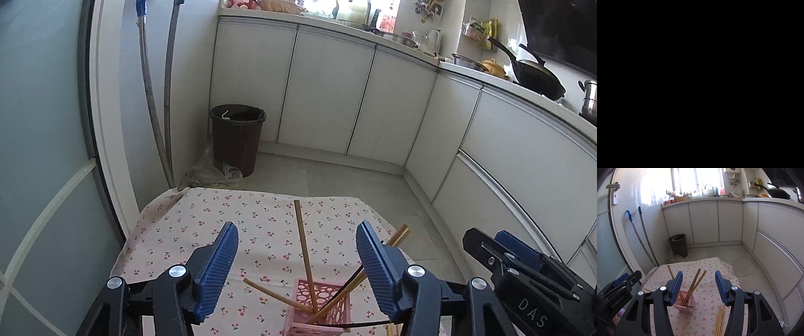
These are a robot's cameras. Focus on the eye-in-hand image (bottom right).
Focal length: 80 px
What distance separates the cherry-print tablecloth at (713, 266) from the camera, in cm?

52.6

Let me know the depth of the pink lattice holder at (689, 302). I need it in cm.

24.6

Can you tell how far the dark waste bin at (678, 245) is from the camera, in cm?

99.5

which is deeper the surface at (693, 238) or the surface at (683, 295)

surface at (693, 238)

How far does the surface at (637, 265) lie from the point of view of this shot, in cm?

43.1

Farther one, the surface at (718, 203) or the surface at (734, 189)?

surface at (734, 189)

